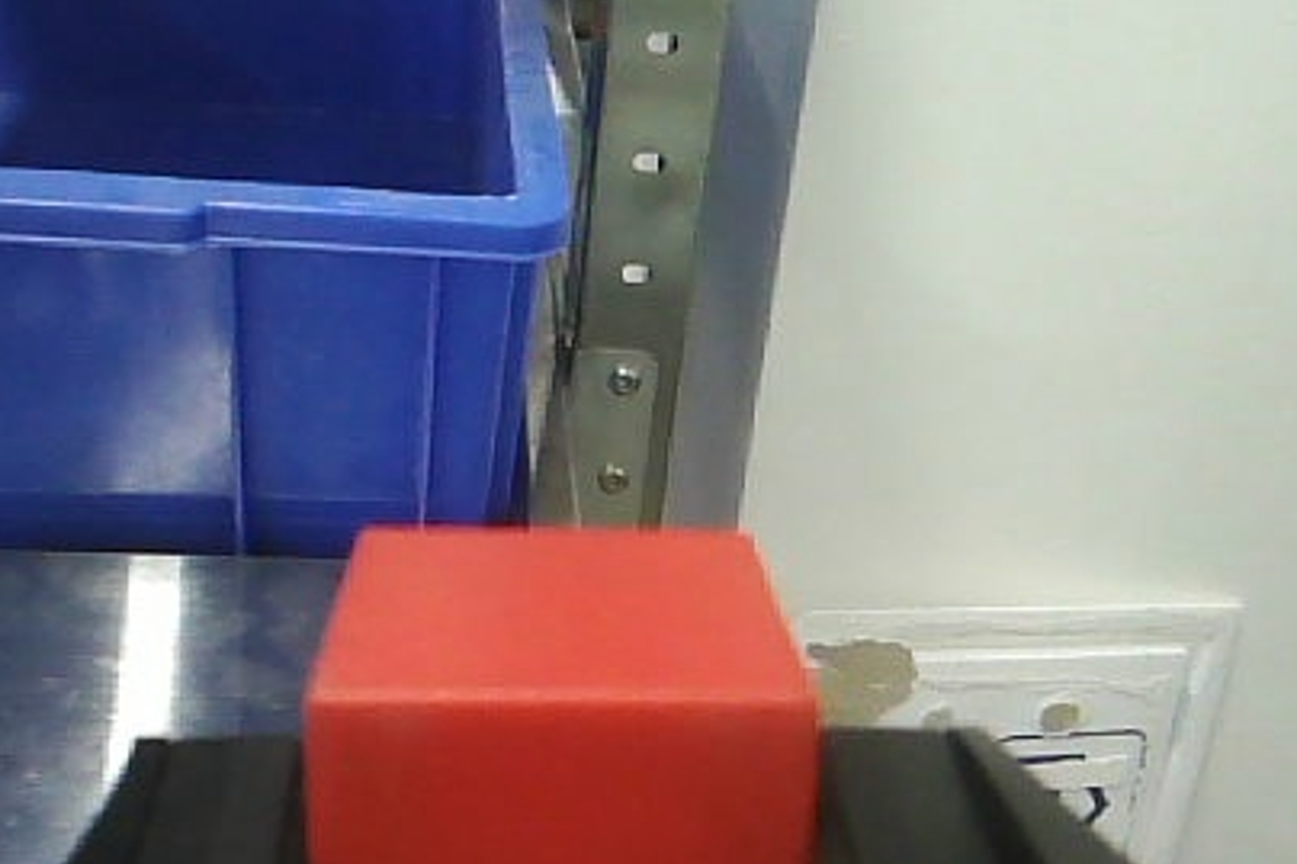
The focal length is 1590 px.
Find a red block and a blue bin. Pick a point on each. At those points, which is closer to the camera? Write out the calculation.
Red block: pixel (566, 721), depth ≈ 9.6 cm
Blue bin: pixel (210, 303), depth ≈ 51.5 cm
Depths: 9.6 < 51.5
Answer: red block
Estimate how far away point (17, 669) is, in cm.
49.4
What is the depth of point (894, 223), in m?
0.77
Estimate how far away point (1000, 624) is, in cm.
87.1
